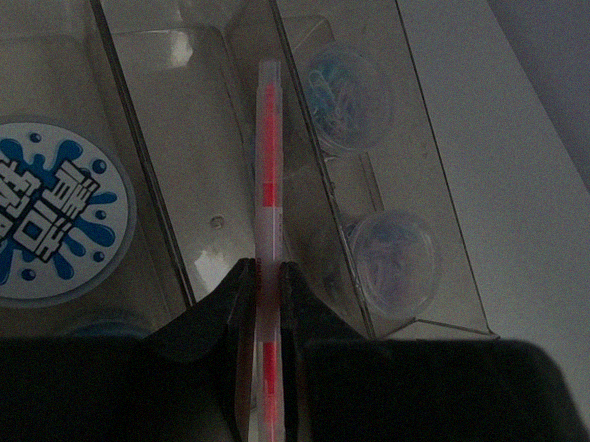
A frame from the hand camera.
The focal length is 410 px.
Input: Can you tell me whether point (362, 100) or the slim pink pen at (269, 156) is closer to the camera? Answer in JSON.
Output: {"estimate": "slim pink pen at (269, 156)"}
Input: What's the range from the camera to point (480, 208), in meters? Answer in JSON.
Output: {"estimate_m": 0.334}
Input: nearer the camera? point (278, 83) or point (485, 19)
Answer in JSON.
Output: {"estimate": "point (278, 83)"}
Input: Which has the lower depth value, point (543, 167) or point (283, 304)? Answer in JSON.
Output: {"estimate": "point (283, 304)"}
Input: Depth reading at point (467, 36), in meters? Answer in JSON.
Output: {"estimate_m": 0.346}
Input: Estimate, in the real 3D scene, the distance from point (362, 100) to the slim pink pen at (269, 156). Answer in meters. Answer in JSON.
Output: {"estimate_m": 0.102}
